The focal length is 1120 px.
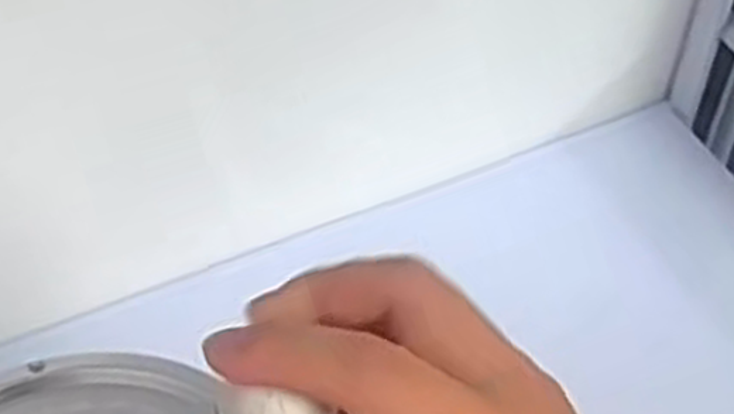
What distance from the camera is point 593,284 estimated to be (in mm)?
801

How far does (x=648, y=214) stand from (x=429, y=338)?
56.4cm

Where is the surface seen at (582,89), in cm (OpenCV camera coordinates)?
(17.0, -9.2, 87.9)

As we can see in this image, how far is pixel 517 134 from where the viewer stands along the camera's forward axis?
2.917 ft

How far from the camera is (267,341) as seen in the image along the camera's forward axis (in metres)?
0.282

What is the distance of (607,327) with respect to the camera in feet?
2.584

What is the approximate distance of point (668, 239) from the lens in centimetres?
81.6

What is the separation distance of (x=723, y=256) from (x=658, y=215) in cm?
5.7

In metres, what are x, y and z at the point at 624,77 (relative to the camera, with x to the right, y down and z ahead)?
(0.206, -0.104, 0.889)

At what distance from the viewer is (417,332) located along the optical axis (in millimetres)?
302

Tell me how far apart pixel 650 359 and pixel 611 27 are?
0.851 feet

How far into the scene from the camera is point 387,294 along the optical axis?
1.011ft

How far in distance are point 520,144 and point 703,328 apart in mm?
210

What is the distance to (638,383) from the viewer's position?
77.2 centimetres

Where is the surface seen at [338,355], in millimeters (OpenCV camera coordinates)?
(-7, 37, 277)

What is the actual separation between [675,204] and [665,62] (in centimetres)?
13.7

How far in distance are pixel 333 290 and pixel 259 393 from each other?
4.1 cm

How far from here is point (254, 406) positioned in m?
0.288
